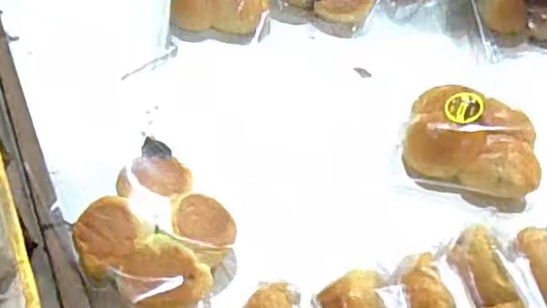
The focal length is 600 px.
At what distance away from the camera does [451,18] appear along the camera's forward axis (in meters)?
0.653

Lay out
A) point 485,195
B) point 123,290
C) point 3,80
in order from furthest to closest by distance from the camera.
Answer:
point 3,80 → point 485,195 → point 123,290

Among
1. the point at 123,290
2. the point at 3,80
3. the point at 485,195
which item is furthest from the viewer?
the point at 3,80

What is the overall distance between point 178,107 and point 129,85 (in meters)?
0.054

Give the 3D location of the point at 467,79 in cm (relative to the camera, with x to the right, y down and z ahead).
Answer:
(19.2, -7.4, 59.8)

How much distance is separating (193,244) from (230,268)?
0.048m

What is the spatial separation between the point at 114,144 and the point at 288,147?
15.5 cm

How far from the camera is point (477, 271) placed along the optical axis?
35.8 cm

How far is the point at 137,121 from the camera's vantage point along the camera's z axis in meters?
0.545

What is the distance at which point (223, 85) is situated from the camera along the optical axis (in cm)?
58.1

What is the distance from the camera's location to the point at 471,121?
0.513m

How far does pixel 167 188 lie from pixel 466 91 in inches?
10.77

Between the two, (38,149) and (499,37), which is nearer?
(38,149)

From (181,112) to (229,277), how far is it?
0.558 ft

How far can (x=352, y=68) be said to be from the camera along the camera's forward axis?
60.2 cm

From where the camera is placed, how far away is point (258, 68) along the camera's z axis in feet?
1.958

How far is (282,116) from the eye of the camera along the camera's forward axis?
0.570 m

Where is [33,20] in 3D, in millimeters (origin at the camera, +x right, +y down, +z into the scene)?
(-252, -141, 626)

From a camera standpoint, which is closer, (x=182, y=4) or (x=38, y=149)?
(x=38, y=149)

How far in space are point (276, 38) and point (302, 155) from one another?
142 millimetres

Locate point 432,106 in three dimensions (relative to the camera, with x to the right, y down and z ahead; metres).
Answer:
(0.139, -0.042, 0.529)

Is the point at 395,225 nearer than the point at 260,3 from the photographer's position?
Yes

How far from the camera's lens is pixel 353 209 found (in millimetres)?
518
